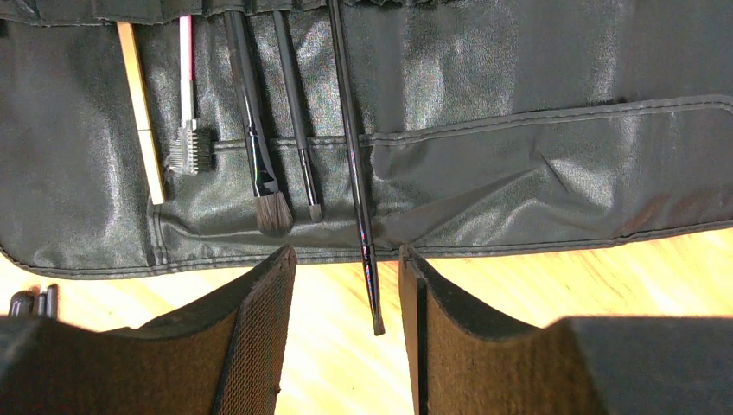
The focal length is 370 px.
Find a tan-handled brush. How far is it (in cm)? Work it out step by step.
Position in the image: (130, 56)
Edge pixels: (124, 22), (159, 203)
Apparent size = sqrt((159 - 124)**2 + (203 - 22)**2) = 184 px
Real size ~ 9.5 cm
Depth = focal length * real size / apparent size = 370 * 9.5 / 184 = 19.1 cm
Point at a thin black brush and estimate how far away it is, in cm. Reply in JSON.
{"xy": [273, 211], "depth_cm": 20.3}
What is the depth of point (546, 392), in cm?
3.8
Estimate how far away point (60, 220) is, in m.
0.21
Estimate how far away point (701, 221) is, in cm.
20.3
